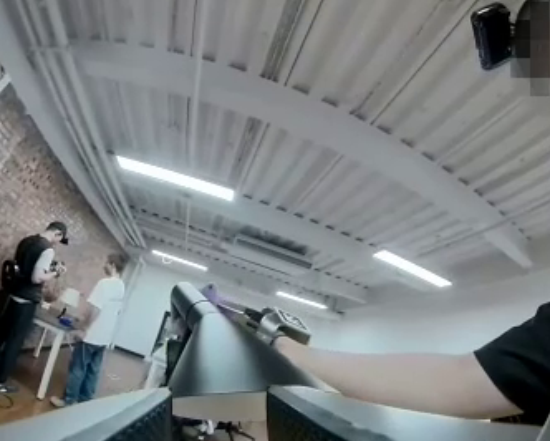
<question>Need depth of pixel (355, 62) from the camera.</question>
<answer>approx. 160.9 centimetres</answer>
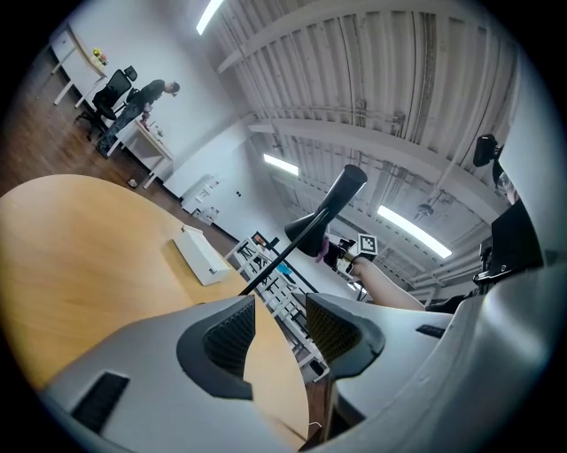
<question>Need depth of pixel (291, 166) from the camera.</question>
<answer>approx. 254.9 centimetres</answer>
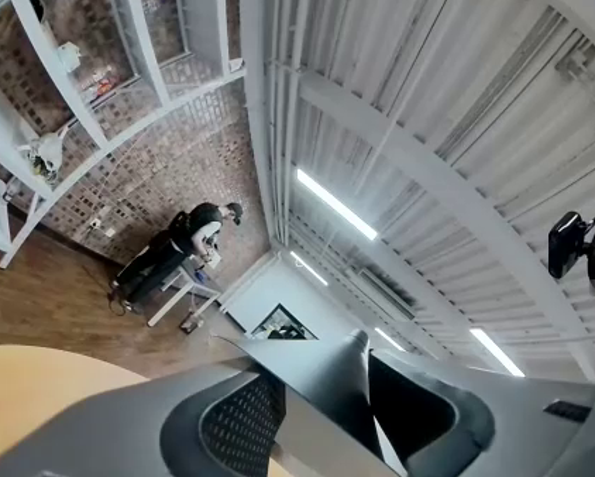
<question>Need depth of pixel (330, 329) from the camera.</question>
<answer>approx. 501.0 centimetres</answer>
